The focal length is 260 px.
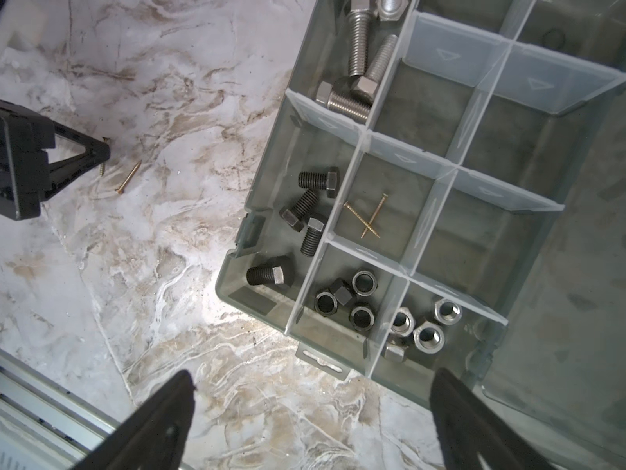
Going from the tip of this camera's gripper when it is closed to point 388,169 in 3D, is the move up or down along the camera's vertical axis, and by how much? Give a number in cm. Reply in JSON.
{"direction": "up", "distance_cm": 10.2}

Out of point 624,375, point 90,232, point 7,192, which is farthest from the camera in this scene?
point 90,232

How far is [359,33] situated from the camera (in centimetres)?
20.7

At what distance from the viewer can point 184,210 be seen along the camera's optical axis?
0.26m

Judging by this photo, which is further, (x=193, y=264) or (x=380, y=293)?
(x=193, y=264)

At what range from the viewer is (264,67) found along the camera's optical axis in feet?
0.79

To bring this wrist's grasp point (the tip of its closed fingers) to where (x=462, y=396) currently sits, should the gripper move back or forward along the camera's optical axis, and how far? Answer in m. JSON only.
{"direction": "back", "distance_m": 0.017}

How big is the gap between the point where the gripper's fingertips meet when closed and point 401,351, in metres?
0.14

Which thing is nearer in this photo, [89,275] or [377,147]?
[377,147]

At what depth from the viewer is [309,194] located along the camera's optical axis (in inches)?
8.83

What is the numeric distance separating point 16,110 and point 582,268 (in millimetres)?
427

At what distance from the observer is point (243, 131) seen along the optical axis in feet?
0.81

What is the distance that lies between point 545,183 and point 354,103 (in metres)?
0.16

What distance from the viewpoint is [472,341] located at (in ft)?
0.72

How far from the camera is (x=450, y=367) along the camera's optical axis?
22.6cm

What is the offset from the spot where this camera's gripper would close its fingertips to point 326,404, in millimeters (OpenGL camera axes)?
(14, -98, -154)

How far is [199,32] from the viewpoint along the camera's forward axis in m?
0.25

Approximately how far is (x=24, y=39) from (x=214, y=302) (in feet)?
1.11

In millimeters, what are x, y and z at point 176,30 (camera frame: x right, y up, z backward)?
(-132, 184, -253)

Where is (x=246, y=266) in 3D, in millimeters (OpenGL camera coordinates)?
(-59, -26, -235)

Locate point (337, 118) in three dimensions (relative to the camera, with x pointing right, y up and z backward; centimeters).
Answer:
(1.6, 7.3, -17.6)

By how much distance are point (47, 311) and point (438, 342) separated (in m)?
0.41

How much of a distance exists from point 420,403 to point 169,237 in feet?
0.85

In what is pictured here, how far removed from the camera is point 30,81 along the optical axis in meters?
0.29

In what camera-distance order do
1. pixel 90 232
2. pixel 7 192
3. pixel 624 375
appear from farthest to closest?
pixel 90 232 → pixel 624 375 → pixel 7 192

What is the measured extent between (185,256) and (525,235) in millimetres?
303
